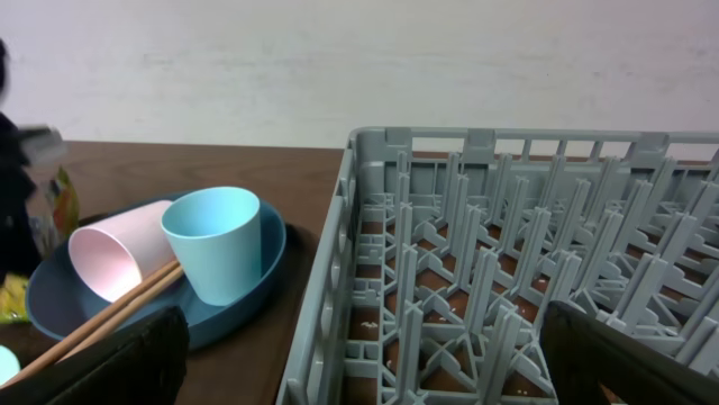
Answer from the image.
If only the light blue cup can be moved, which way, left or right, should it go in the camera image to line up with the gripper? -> right
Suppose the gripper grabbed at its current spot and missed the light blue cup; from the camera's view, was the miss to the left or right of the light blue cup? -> right
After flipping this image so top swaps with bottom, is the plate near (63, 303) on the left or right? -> left
